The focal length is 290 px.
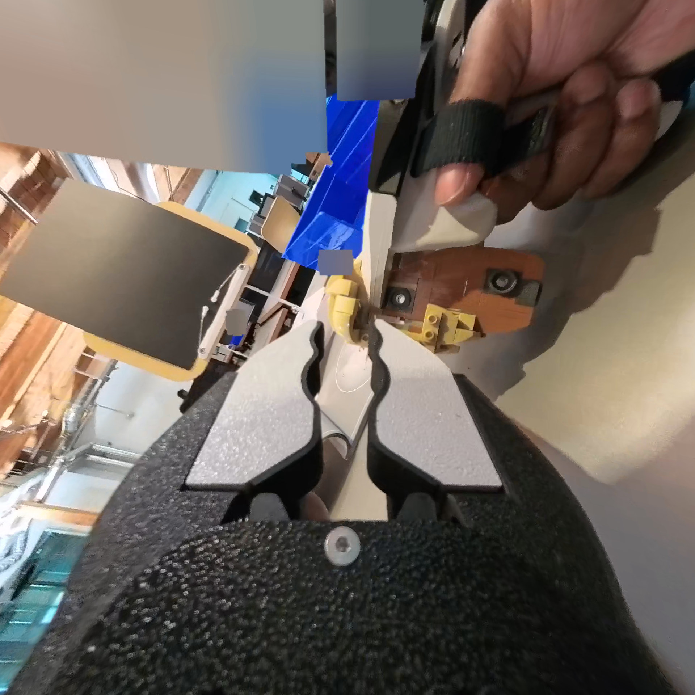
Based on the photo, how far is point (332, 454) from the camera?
11.38 inches

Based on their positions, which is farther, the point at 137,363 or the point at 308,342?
the point at 137,363

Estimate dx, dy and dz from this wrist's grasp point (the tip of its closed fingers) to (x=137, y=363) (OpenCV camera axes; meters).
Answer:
(-0.410, 0.042, 0.428)

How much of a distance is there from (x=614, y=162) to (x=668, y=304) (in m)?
0.067

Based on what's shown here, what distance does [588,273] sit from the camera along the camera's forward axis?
0.475ft

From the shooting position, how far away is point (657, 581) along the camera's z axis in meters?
0.088

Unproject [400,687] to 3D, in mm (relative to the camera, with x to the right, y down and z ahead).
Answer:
(7, 42, 36)

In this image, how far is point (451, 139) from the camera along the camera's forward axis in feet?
0.387

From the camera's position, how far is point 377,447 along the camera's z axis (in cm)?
7.0

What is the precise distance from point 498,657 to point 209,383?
2.901 metres

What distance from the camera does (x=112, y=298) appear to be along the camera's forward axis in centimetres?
57.6

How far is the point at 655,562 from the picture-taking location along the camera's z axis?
0.090m

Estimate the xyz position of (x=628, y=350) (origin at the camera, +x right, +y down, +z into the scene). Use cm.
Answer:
(11.4, 0.1, 11.8)

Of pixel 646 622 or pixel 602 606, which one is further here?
pixel 646 622

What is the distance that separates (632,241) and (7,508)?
6.900 metres

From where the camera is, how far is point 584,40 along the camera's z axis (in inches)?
4.42

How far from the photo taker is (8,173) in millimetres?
2550

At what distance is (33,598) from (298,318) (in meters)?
7.378

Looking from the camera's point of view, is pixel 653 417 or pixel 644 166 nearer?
pixel 653 417

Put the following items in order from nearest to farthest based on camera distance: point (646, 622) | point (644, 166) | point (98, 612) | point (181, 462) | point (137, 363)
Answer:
1. point (98, 612)
2. point (181, 462)
3. point (646, 622)
4. point (644, 166)
5. point (137, 363)

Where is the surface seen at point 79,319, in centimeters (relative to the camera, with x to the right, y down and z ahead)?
(-51.9, -5.5, 56.4)

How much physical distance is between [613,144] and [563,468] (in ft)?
0.462

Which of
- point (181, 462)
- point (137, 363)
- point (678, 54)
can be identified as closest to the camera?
point (181, 462)

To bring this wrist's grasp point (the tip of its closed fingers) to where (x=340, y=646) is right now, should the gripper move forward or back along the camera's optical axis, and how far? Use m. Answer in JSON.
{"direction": "back", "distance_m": 0.104}

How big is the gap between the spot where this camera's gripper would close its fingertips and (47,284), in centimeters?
74.2

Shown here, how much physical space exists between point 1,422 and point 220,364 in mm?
4027

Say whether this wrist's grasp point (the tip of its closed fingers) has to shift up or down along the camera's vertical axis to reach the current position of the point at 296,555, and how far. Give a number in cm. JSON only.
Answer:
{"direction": "down", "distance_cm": 4.5}
